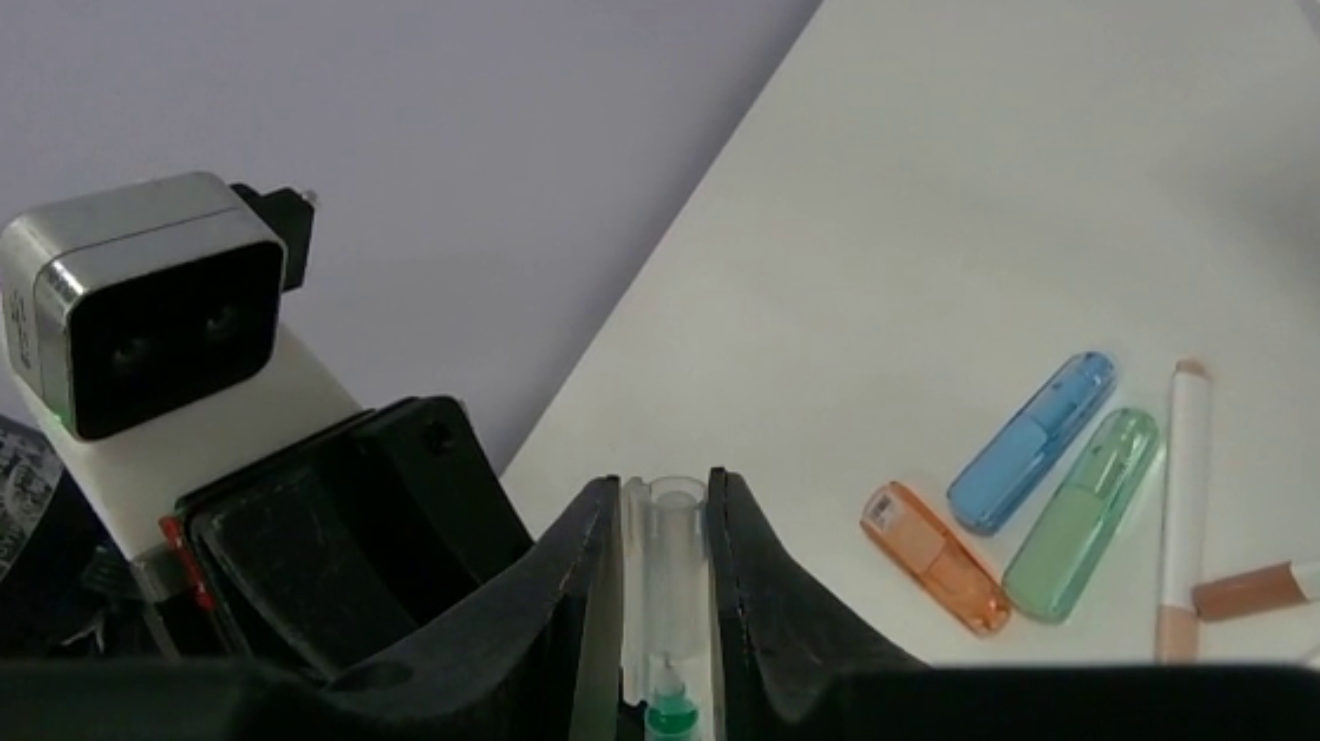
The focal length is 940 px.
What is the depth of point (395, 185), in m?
0.627
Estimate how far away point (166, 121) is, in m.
0.556
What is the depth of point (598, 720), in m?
0.097
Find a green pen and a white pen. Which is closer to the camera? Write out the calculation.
Green pen: pixel (1056, 560), depth ≈ 34.0 cm
White pen: pixel (1177, 635), depth ≈ 30.2 cm
Comparison: 30.2 < 34.0
Closer to the camera: white pen
